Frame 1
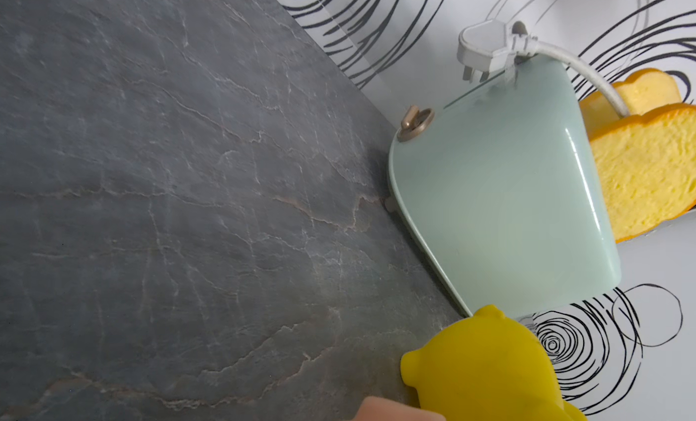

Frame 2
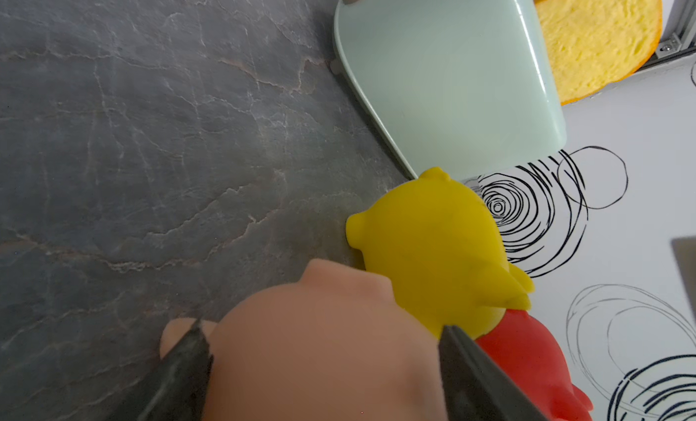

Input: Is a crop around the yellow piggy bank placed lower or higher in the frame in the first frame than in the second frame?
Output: lower
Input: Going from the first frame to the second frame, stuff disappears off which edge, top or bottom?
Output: top
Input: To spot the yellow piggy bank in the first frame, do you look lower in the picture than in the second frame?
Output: yes
